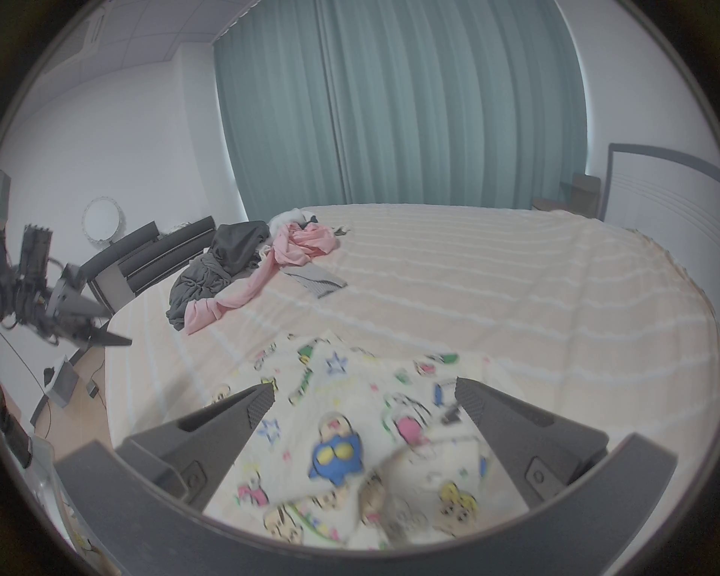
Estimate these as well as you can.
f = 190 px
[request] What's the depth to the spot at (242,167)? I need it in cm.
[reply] Approx. 181.8 cm.
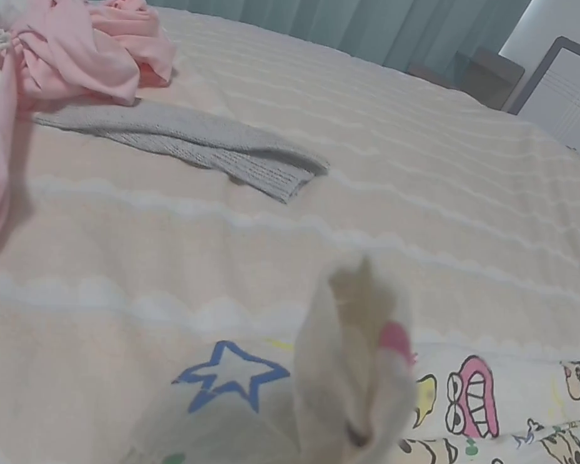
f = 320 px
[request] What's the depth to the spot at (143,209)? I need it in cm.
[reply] Approx. 17.8 cm.
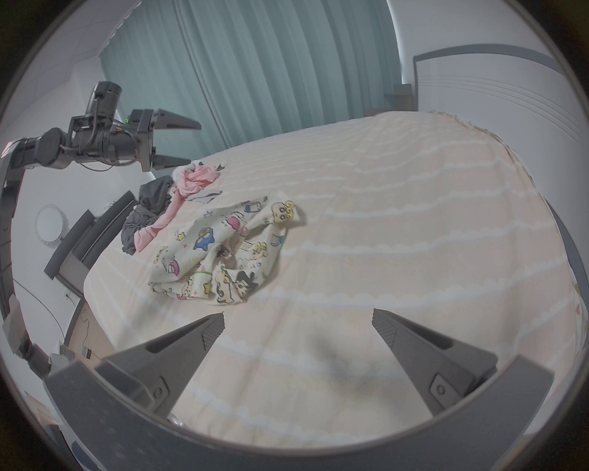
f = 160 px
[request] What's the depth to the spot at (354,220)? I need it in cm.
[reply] Approx. 26.3 cm.
